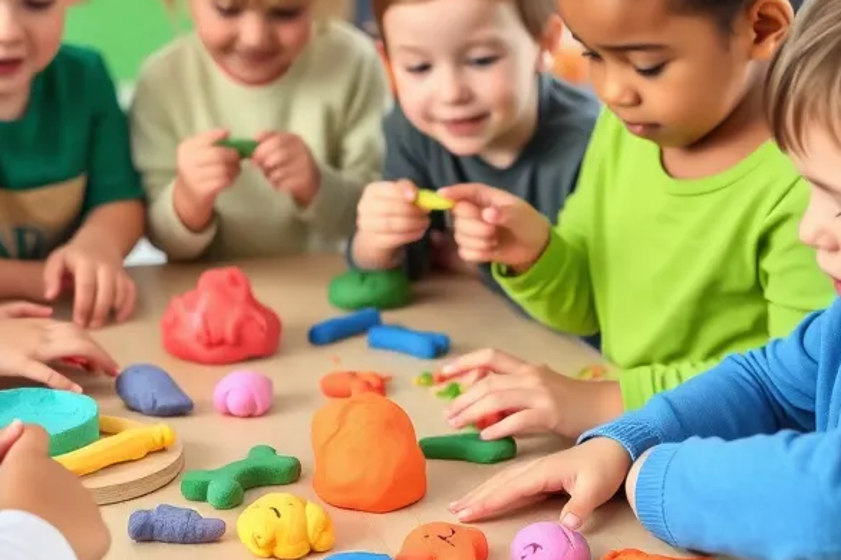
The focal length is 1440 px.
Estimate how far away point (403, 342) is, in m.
1.303
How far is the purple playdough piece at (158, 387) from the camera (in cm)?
115.4
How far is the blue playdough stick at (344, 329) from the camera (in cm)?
135.9
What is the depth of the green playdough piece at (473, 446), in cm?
104.8
